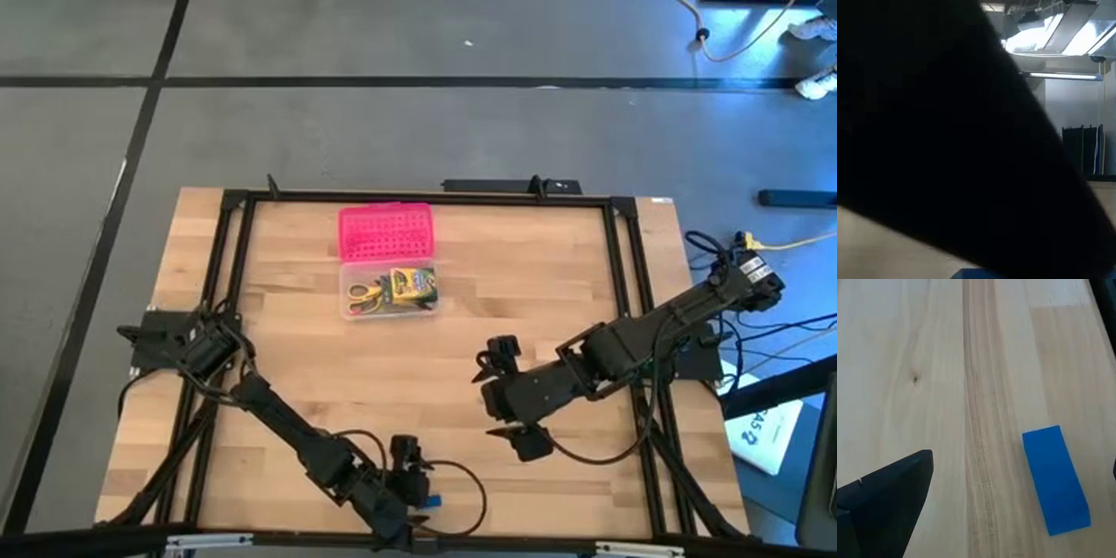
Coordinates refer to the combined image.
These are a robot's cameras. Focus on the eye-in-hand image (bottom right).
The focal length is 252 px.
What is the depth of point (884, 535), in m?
0.070
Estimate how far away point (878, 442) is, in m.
0.136
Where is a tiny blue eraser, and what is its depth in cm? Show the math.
Pixel: (1056, 480)
Edge pixels: (1042, 429), (1071, 531)
Size in the image = sqrt((1071 - 1042)^2 + (531 - 429)^2) = 106 px
Physical size ≈ 5.1 cm
Distance = focal length * physical size / size in the image = 252 * 5.1 / 106 = 12.1 cm
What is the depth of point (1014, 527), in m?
0.118
